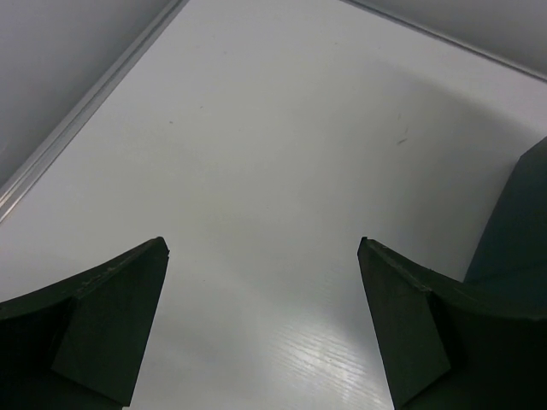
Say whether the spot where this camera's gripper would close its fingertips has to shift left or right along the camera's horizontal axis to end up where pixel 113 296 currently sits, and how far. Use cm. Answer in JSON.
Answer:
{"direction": "left", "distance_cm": 4.3}

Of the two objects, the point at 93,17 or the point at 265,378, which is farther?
the point at 93,17

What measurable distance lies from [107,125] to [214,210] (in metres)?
0.162

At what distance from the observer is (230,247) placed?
339 mm

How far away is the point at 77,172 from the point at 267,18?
1.104 ft

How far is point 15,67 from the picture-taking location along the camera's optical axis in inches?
15.28

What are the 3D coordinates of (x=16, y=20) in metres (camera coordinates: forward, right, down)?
(0.371, -0.290, -0.206)

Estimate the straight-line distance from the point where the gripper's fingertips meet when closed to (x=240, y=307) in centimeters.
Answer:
18.7

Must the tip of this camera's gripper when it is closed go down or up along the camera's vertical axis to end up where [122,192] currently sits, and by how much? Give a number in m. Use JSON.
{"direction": "up", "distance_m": 0.032}

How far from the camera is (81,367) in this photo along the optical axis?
0.281 feet

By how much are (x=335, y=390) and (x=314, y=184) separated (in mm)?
208

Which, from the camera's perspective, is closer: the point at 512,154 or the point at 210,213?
the point at 210,213

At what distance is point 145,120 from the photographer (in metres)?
0.388

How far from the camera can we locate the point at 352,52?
0.477 meters

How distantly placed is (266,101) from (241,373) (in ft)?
1.009

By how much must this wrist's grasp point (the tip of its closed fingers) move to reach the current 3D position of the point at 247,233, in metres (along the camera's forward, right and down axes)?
(0.198, -0.023, 0.011)

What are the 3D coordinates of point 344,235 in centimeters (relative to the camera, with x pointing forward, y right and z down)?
(36.0, 7.3, 3.2)

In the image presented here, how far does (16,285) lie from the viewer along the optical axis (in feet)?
0.986

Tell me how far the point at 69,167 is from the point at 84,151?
0.92 inches

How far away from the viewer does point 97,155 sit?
362 millimetres

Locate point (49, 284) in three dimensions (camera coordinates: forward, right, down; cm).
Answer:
(30.5, -20.9, 7.2)

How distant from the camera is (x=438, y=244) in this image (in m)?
0.369

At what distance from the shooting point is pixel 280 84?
435mm

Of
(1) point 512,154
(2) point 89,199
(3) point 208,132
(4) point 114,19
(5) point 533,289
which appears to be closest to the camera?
(5) point 533,289

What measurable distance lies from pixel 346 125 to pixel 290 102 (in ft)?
0.254

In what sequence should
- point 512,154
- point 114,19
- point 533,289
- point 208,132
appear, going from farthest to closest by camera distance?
1. point 114,19
2. point 512,154
3. point 208,132
4. point 533,289

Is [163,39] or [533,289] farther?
[163,39]
